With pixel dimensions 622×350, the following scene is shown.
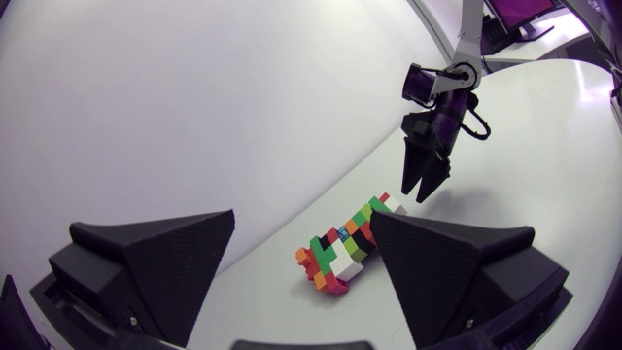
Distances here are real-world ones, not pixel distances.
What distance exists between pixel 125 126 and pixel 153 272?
0.740 meters

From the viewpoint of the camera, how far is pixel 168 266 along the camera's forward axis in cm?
5.4

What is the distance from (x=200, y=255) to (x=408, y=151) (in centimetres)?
30.0

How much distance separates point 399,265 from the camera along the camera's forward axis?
0.078 metres

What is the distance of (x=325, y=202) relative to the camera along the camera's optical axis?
694 millimetres

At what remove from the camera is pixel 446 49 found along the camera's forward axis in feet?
2.450

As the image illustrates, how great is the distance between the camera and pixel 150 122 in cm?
58.2

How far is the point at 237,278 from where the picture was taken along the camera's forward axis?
1.820 feet

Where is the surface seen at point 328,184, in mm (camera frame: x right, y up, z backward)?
(102, -94, -794)

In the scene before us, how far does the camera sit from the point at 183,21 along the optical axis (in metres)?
0.605

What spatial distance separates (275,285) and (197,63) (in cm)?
69.5

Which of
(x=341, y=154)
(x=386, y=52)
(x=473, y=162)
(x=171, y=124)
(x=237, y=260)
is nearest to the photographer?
(x=473, y=162)

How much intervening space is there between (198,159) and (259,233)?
31.5cm

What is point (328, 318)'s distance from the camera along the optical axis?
274mm

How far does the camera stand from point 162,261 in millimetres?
52

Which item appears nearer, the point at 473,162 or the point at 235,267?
the point at 473,162

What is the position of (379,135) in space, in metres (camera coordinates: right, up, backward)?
(0.327, 0.094, -0.875)

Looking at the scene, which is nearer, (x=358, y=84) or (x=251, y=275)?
(x=251, y=275)

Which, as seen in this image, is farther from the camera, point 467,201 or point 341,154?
point 341,154

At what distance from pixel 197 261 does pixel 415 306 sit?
8.6 cm

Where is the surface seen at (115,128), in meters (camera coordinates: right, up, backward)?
(-0.611, 0.097, -0.532)

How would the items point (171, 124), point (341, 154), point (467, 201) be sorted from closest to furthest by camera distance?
point (467, 201) → point (171, 124) → point (341, 154)

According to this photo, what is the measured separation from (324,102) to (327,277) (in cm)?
62.0
